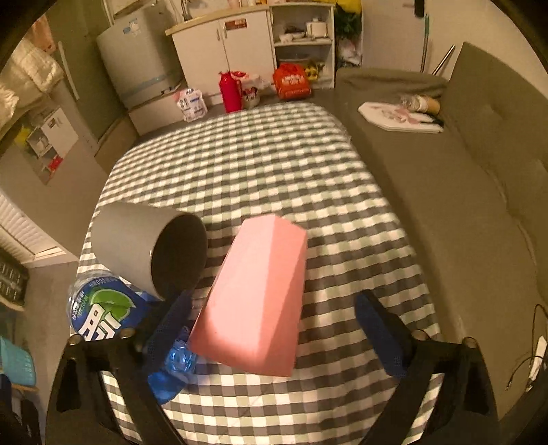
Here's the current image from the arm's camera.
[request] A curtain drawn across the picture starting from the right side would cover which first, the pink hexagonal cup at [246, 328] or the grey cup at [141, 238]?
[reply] the pink hexagonal cup
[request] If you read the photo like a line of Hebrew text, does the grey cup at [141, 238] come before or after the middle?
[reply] after
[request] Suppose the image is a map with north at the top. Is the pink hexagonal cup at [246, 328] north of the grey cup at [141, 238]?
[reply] no
